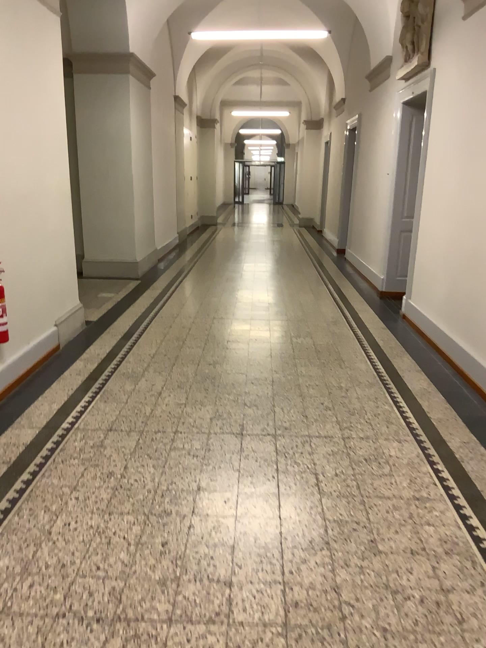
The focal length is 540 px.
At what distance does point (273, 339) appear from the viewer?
497 centimetres

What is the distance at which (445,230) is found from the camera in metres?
4.78

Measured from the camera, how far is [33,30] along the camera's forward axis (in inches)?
163

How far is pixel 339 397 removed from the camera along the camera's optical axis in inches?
149

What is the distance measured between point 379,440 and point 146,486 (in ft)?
4.51

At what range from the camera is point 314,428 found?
10.8ft

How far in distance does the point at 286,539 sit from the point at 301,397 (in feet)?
5.02

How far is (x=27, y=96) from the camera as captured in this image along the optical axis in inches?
159

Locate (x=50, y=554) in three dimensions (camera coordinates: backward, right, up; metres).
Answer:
(-2.17, -0.77, -0.96)

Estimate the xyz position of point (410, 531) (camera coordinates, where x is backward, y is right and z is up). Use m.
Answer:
(-2.36, 0.73, -0.94)

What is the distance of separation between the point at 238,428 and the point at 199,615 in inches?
57.1

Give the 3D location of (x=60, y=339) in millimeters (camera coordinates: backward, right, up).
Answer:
(-4691, -1576, -194)

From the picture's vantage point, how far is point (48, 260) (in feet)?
14.5

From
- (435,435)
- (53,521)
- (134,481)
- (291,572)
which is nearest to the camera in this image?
(291,572)

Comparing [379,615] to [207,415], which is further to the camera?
[207,415]

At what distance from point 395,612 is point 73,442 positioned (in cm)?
191

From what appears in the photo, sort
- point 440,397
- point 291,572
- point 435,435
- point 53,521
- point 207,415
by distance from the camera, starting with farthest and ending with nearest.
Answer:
point 440,397, point 207,415, point 435,435, point 53,521, point 291,572

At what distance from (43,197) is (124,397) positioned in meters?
1.80

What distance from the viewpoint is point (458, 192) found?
4594mm

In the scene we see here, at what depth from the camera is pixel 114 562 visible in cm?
214

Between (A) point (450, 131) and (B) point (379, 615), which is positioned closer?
(B) point (379, 615)

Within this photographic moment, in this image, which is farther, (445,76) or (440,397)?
(445,76)

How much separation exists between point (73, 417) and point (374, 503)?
74.1 inches
